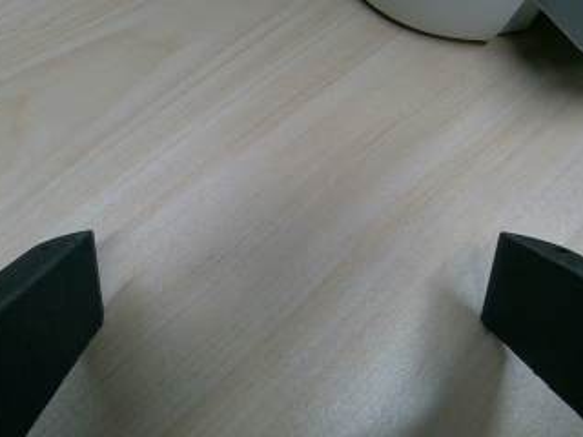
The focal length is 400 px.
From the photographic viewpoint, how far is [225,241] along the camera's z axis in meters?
0.11

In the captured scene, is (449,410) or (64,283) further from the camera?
(449,410)

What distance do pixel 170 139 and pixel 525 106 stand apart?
11.7cm

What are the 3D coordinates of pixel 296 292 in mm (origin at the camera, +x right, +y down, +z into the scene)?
(1, 19, 103)

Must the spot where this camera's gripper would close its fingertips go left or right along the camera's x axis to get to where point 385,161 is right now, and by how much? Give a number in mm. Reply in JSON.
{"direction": "right", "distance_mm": 29}

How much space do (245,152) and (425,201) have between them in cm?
5.5

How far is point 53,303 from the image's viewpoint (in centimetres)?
6.4

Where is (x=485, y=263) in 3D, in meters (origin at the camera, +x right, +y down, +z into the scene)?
(0.052, 0.012, 0.111)

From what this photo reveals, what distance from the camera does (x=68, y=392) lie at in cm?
8.7

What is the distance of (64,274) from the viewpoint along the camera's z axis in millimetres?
67

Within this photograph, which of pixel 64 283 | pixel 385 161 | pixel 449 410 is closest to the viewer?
pixel 64 283

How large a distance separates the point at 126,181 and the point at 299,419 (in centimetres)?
7.9

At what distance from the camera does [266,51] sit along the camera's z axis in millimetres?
140

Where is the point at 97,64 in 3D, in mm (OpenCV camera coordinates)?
(-68, -54, 132)

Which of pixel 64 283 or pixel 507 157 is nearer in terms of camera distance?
pixel 64 283

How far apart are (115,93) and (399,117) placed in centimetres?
9.4

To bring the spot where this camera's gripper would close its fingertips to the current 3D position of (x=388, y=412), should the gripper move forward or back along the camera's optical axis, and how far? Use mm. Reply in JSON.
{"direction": "back", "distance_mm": 22}

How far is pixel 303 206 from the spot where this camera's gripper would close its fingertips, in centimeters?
1.1

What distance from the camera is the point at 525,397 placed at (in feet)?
0.32

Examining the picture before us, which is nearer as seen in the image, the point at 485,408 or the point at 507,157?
the point at 485,408

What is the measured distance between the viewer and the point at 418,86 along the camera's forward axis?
137mm

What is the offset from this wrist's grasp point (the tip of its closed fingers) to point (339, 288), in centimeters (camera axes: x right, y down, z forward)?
(1.3, 1.1, -1.0)

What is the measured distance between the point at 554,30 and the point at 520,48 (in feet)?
0.06

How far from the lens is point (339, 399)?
0.09 metres

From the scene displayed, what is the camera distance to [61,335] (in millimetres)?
66

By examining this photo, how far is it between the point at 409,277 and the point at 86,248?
7.9cm

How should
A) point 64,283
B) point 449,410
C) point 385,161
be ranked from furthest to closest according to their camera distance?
point 385,161 → point 449,410 → point 64,283
